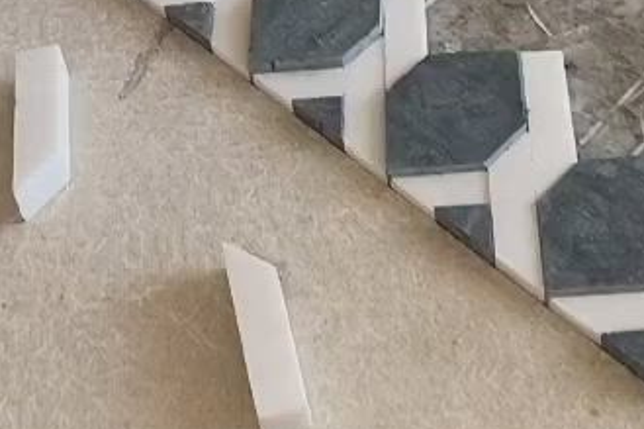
distance camera the white marble strip at (531, 167) 37.8 inches
